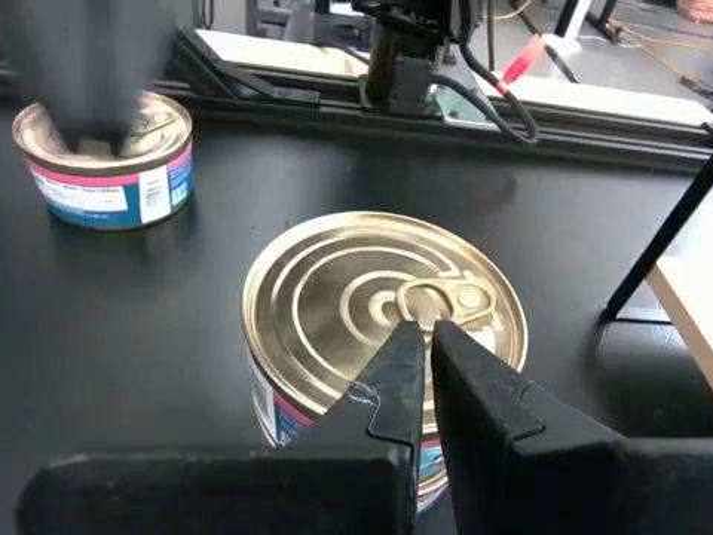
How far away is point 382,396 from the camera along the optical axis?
7.0 centimetres

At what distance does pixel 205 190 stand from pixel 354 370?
0.720ft

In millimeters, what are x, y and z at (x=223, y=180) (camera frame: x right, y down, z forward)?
(-85, -56, 319)

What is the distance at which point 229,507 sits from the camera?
3.7cm

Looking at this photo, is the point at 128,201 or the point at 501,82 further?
the point at 501,82

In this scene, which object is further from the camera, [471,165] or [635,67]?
[635,67]

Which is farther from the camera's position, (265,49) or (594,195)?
(265,49)

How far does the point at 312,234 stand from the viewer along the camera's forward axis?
153 millimetres

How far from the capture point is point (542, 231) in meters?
0.325

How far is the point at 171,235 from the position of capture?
277 mm

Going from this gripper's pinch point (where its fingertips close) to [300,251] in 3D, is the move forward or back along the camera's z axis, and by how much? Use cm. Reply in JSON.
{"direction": "forward", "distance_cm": 4.0}

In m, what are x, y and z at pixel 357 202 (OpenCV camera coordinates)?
(0.001, -0.043, 0.320)

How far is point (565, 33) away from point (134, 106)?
3.892 meters

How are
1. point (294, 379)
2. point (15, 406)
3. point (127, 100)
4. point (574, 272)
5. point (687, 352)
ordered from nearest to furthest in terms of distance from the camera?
1. point (127, 100)
2. point (294, 379)
3. point (15, 406)
4. point (687, 352)
5. point (574, 272)

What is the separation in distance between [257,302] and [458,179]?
0.849 ft

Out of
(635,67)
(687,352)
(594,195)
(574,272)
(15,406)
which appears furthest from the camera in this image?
(635,67)

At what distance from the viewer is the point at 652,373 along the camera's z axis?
0.245m

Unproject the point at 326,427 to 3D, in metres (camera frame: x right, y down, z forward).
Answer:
(-0.004, 0.020, 0.062)

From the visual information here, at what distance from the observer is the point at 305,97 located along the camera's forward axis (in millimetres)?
366

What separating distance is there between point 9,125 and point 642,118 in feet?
1.746

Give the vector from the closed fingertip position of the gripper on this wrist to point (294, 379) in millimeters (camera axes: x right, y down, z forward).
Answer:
(-33, 10, 11)

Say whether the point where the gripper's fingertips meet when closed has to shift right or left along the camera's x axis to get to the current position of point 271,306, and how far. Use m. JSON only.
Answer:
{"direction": "left", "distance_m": 0.041}

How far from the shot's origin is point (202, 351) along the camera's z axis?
0.224 m

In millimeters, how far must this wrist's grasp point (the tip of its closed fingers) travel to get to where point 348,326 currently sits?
32

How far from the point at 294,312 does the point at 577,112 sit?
42.1cm

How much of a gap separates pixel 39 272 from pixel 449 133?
29.4 centimetres

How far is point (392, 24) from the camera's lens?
1.125ft
